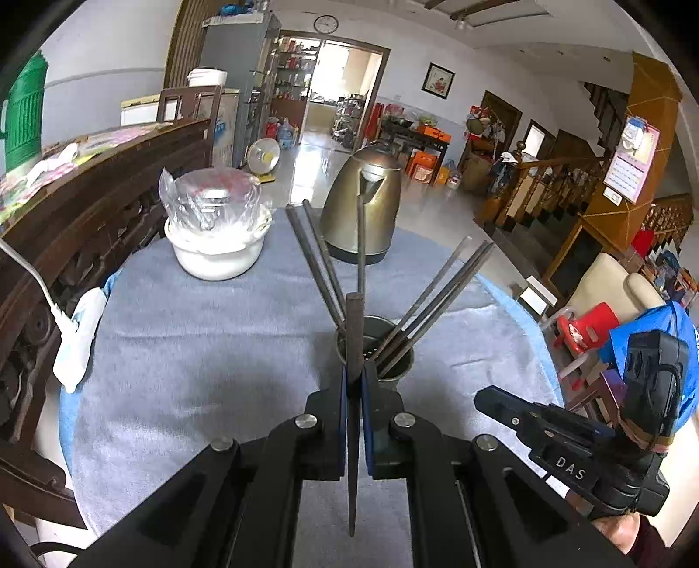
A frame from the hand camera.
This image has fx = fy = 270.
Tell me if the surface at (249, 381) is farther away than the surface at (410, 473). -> Yes
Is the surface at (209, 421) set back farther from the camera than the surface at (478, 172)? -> No
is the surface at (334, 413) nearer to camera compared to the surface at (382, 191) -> Yes
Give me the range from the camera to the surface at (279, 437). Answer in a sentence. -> The depth of the surface at (279, 437) is 7.2 centimetres.
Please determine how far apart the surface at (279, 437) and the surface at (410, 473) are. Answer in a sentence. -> Measured in 3D, the distance from the surface at (279, 437) to the surface at (410, 473) is 4.0 centimetres.
